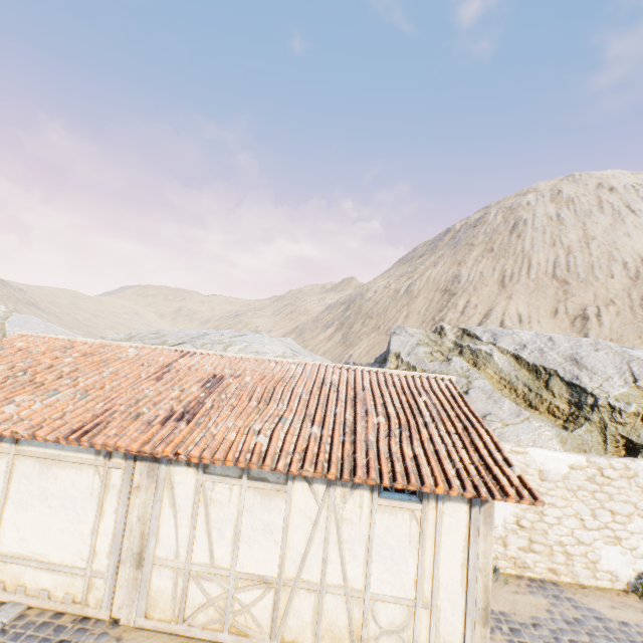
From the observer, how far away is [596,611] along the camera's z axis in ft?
22.2

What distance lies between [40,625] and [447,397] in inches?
323

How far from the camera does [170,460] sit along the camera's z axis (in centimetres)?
559

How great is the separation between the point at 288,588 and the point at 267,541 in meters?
0.79

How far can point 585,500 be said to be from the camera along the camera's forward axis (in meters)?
7.89

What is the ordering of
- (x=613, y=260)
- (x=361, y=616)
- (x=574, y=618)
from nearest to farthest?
(x=361, y=616)
(x=574, y=618)
(x=613, y=260)

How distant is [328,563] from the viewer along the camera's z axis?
5219 millimetres

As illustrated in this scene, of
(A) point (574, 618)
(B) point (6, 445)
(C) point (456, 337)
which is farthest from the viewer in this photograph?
(C) point (456, 337)

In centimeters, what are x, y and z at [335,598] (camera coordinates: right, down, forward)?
(22, 443, 515)

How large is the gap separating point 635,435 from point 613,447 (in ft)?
2.28

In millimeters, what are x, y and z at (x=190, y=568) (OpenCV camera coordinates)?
(-2174, 4091, 5332)

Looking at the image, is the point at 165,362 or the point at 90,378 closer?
the point at 90,378

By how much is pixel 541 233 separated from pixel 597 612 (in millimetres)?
55290

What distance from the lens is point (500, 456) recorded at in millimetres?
5223

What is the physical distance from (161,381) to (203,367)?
1.17 metres

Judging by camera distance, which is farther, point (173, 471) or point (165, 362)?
point (165, 362)

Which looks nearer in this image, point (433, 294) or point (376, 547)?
point (376, 547)

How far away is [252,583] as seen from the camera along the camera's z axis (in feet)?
17.3

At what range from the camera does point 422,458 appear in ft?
16.5

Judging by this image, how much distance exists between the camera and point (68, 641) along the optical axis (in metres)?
4.92

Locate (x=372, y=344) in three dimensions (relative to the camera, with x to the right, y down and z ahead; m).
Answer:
(6.91, 3.08, 43.81)

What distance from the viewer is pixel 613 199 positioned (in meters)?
53.2

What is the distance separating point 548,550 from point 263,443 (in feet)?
25.7
